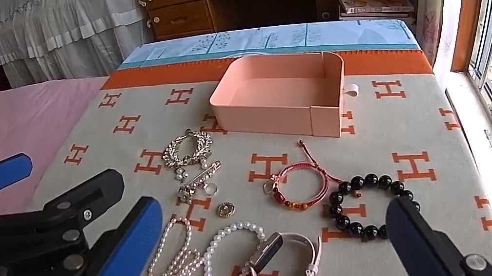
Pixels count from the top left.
Query: Claim one: the shallow pink rectangular plastic box at column 287, row 94 is bigger than the pink watch. Claim two: the pink watch is bigger than the shallow pink rectangular plastic box at column 287, row 94. Which claim is false, claim one or claim two?
Result: Claim two
Query: At the same range, which of the shallow pink rectangular plastic box at column 287, row 94 or the pink watch would return more points to a depth camera?
Result: The shallow pink rectangular plastic box
